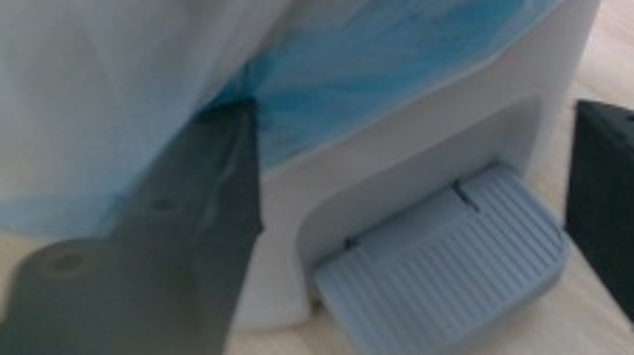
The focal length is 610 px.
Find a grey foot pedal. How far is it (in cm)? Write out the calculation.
Position in the image: (460, 257)
Endpoints: (407, 211), (486, 331)
Size in the image = √((486 − 407)² + (331 − 211)²) = 144 px
True size ≈ 4.4 cm
Depth = focal length × true size ÷ size in the image = 610 × 4.4 ÷ 144 = 18.6 cm
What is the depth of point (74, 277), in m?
0.068
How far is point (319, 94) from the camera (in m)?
0.121
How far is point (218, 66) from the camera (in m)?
0.094
